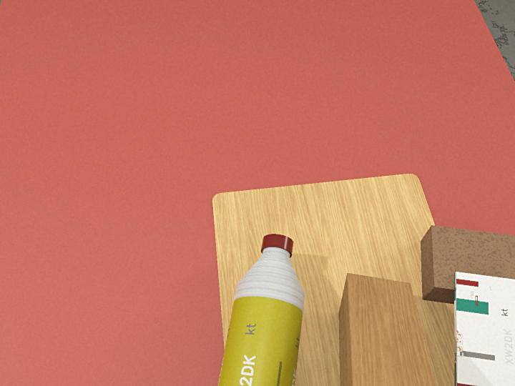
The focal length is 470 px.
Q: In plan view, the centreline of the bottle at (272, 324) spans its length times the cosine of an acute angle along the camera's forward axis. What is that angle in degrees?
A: 9
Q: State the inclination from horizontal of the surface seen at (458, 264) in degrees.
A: 0
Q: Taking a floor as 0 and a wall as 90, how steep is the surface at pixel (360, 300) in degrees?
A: 35
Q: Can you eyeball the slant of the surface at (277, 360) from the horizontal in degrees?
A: 27
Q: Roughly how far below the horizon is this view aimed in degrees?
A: 59
